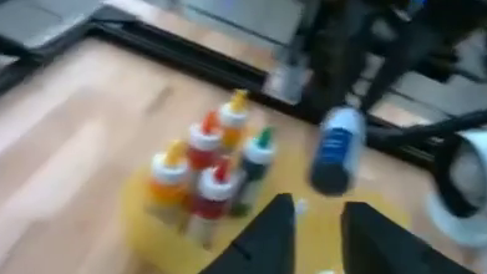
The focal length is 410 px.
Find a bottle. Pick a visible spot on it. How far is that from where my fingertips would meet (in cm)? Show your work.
Where the fingertips would meet: at (323, 214), depth: about 11.0 cm
Bottle: at (335, 150), depth: about 15.7 cm
Forward = object depth - fingertip depth = 15.7 - 11.0 = 4.7 cm
Right of the fingertips: about 0.9 cm
Down from the fingertips: about -1.6 cm
Distance = sqrt(forward^2 + right^2 + down^2) = sqrt(4.7^2 + 0.9^2 + (-1.6)^2) = 5.0 cm
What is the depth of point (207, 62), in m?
0.662
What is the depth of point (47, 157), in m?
0.418
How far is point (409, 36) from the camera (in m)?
0.186
